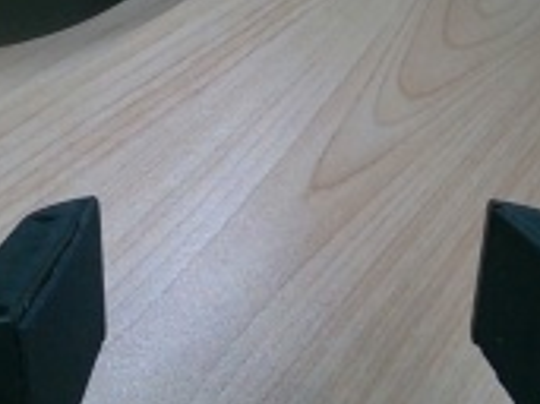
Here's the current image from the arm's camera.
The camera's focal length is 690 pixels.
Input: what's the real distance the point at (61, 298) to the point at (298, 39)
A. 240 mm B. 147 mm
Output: B. 147 mm
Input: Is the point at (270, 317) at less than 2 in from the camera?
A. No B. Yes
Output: A. No
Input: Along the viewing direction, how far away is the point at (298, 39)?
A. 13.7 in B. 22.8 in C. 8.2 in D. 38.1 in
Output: C. 8.2 in
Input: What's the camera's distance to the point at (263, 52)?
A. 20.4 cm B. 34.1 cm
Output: A. 20.4 cm
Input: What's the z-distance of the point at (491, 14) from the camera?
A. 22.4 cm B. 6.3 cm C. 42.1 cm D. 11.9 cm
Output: A. 22.4 cm
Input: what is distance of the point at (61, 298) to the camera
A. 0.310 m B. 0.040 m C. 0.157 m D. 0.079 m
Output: D. 0.079 m
